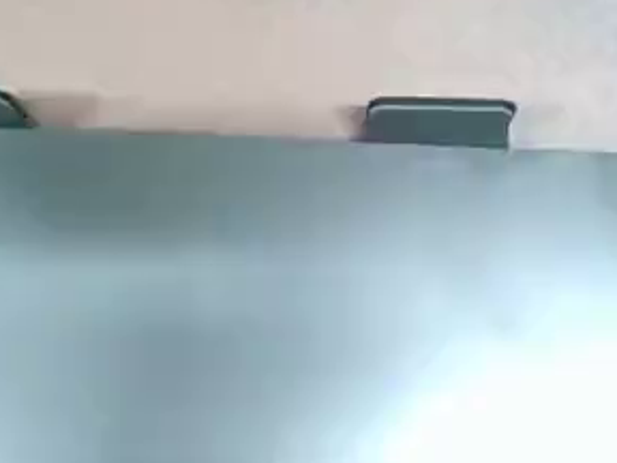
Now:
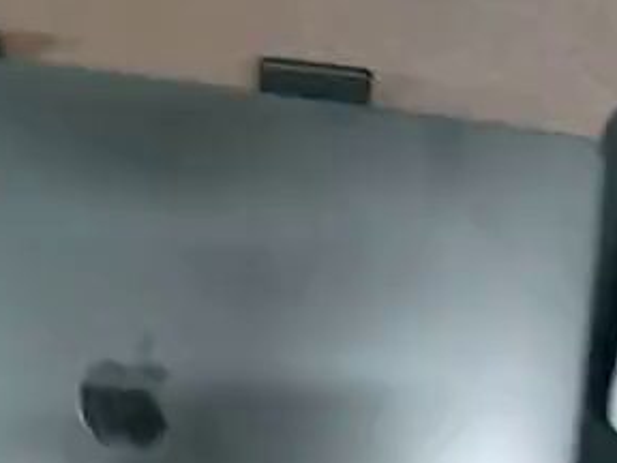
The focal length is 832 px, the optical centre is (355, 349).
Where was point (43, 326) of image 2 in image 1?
out of view
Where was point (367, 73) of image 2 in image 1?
[507, 106]
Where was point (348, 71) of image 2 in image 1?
[483, 106]
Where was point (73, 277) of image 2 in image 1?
[158, 402]
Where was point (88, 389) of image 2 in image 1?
out of view
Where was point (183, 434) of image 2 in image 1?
out of view
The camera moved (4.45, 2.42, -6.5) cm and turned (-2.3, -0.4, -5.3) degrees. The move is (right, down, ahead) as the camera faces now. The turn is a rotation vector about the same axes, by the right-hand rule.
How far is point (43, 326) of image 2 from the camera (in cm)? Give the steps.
In image 1: out of view, so can't triangulate
Depth by eye ≈ 27.4 cm
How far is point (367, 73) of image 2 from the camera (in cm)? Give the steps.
In image 1: (507, 106)
Lens distortion: small
Corrected for the turn = (507, 106) rotated by (2.3, 0.4, 5.3) degrees = (539, 85)
Disparity in x = 539 − 367 = 172 px
Pixels from centre = 539 − 355 = 184 px
Depth = (focal length × move right − pixels from centre × move ahead) ÷ disparity = (832 × 4.45 − 184 × (-6.5)) ÷ 172 = (3702.4 − (-1196)) ÷ 172 = 4898.4 ÷ 172 = 28.5 cm
